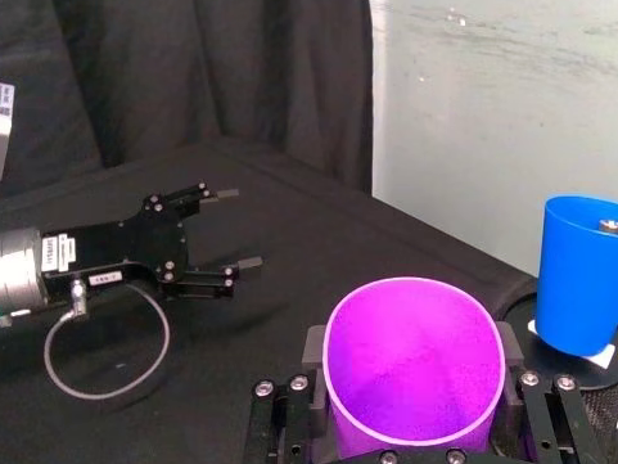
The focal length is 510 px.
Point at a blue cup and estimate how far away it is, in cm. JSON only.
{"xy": [594, 265], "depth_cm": 27.2}
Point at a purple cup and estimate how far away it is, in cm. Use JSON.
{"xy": [414, 351], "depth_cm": 16.8}
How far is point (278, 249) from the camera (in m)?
0.582
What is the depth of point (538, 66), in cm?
76.5
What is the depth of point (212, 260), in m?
0.565
